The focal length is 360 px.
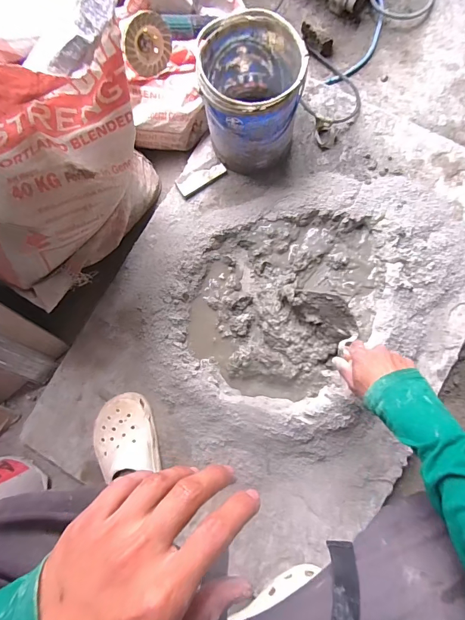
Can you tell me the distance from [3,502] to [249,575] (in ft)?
1.46

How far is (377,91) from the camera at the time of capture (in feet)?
2.59

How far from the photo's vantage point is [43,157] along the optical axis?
0.48 metres

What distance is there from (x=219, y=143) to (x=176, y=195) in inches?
5.28

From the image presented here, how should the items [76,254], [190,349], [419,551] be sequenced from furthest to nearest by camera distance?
[190,349]
[76,254]
[419,551]

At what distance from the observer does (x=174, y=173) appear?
782 millimetres

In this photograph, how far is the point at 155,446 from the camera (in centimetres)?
65.1

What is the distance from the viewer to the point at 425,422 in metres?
0.41

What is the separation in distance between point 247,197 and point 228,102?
20.2 centimetres

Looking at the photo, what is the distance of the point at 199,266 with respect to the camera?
0.69 m

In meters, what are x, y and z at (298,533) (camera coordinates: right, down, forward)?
(0.116, 0.394, 0.642)

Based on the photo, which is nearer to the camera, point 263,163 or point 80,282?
point 80,282

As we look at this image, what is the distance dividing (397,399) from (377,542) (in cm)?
17.6

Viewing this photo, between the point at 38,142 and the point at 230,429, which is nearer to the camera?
the point at 38,142

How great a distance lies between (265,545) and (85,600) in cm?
54.6

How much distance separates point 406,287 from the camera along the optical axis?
662mm

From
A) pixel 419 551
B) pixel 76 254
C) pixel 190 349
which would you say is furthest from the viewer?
pixel 190 349

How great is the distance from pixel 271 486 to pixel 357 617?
0.909 ft

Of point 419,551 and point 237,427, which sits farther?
point 237,427

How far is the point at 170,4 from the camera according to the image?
0.72m

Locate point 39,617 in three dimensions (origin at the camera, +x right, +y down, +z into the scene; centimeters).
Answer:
(-9.5, 15.1, 17.9)

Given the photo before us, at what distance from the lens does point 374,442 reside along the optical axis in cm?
65.3

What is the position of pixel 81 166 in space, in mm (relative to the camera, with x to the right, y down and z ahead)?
(-207, -198, 500)
